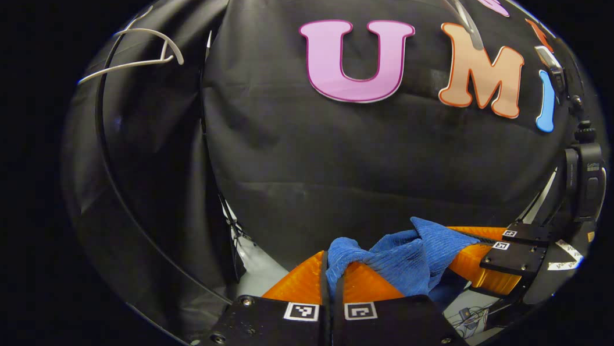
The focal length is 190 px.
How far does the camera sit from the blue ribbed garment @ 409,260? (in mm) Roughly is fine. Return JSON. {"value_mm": 106}
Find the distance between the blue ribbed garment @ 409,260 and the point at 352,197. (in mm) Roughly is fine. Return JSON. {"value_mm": 397}
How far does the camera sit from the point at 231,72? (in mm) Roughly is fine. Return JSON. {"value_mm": 445}
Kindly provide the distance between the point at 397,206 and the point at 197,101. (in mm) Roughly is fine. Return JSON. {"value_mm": 704}
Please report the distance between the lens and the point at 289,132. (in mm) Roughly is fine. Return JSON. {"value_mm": 483}
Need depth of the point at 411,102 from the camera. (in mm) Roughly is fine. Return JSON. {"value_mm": 362}
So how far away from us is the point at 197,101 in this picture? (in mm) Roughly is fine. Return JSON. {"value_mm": 469}
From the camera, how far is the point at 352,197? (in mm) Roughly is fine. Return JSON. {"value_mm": 500}
